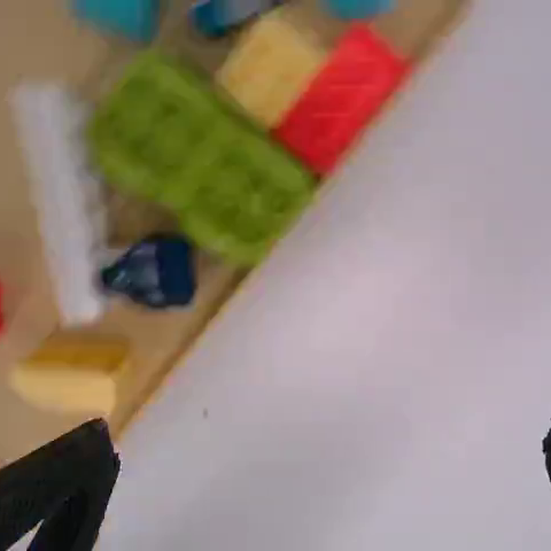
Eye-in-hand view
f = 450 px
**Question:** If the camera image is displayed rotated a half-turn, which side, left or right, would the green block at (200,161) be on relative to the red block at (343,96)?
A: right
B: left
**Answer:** A

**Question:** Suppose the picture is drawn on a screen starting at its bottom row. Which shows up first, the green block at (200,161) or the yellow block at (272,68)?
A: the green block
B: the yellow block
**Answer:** A

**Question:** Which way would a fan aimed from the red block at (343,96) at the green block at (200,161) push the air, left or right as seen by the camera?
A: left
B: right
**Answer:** A

